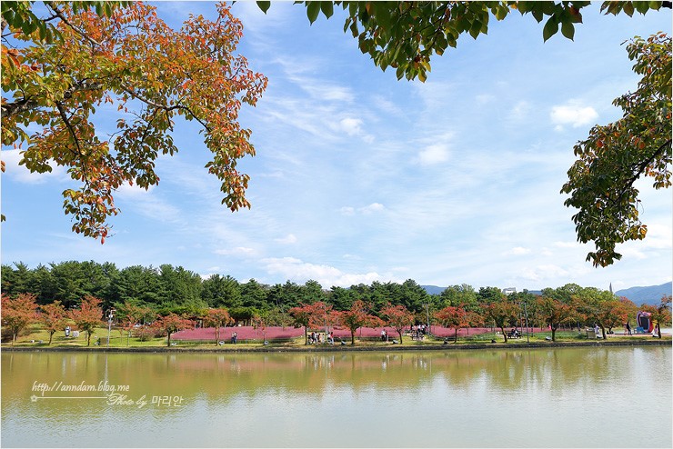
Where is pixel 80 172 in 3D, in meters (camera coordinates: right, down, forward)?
(-2.47, -0.51, 4.16)

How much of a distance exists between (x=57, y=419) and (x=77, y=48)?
7.73 metres

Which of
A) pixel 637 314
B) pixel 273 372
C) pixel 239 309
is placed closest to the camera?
pixel 273 372

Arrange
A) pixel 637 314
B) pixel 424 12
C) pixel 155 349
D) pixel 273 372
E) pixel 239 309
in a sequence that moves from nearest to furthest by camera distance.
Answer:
pixel 424 12 < pixel 273 372 < pixel 155 349 < pixel 637 314 < pixel 239 309

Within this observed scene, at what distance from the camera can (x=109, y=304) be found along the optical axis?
38.2 metres

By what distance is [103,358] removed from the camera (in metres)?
20.1

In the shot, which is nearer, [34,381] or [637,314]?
[34,381]

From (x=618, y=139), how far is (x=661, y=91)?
1.75 feet

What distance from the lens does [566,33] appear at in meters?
2.23

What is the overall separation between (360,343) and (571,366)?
13.6 metres

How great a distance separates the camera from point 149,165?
4418 mm

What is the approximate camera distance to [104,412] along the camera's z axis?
29.0 ft

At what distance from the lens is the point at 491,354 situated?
68.6 feet

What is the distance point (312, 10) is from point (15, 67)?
2.09 metres

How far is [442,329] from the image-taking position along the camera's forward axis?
107ft

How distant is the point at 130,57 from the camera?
3.43 meters

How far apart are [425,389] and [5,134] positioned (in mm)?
10369

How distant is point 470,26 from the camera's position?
2586mm

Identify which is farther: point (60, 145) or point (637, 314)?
point (637, 314)

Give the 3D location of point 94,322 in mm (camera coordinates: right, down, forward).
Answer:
(-14510, 5853, 25781)

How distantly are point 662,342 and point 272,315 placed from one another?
23.7 m

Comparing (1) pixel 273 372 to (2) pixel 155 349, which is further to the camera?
(2) pixel 155 349

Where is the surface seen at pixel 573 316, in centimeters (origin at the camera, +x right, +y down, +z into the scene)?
(1438, 560, 2614)
